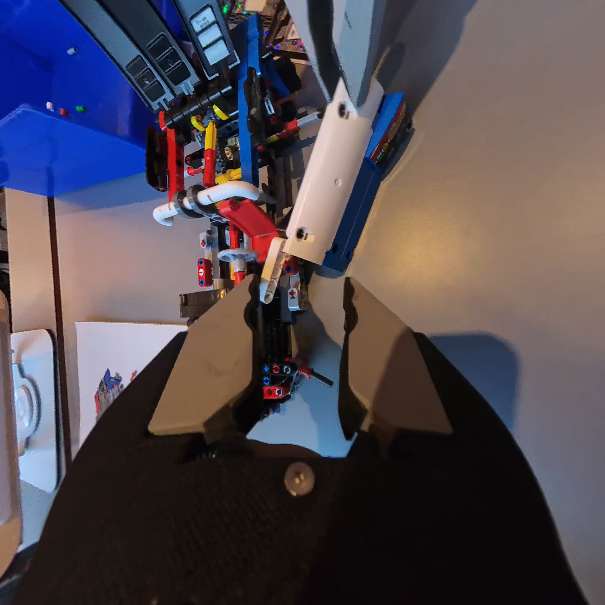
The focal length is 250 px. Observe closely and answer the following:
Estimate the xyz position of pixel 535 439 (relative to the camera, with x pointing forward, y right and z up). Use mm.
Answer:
(127, 116, -68)

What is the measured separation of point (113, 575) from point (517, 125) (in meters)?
0.215

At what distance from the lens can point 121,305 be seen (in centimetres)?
28.7

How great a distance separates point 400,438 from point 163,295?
0.256m

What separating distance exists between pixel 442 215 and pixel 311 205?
7.7 centimetres

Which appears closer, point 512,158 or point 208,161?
point 512,158

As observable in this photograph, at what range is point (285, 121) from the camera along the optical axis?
7.51 inches

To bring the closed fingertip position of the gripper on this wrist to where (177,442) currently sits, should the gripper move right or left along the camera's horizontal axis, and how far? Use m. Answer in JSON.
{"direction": "left", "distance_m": 0.029}

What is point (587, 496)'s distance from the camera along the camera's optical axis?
11.8cm

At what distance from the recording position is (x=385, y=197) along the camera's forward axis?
0.161 metres

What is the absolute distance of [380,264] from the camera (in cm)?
16.2

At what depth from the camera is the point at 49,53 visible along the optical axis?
1.122 ft

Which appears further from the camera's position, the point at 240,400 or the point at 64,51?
the point at 64,51

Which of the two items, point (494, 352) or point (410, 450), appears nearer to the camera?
point (410, 450)

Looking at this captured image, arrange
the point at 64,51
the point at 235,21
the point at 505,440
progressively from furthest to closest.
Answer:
the point at 64,51
the point at 235,21
the point at 505,440

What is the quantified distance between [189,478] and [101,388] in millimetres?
335

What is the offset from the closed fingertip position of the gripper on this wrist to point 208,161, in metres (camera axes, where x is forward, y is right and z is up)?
(0.013, -0.061, 0.076)

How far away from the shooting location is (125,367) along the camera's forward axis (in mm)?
279

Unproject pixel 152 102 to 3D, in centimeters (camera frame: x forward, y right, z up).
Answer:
(16.9, -10.0, 13.3)

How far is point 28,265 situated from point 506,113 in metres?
0.603

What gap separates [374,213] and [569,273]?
0.334 ft

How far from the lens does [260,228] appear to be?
0.548 feet

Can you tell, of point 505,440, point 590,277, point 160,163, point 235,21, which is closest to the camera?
point 505,440

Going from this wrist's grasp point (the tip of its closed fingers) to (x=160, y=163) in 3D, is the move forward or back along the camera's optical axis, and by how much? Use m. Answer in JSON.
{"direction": "forward", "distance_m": 0.023}

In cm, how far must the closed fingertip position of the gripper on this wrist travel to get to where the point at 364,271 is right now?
4.4

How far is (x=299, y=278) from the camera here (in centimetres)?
17.5

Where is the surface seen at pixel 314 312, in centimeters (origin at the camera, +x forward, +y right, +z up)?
(18.2, 0.9, -0.7)
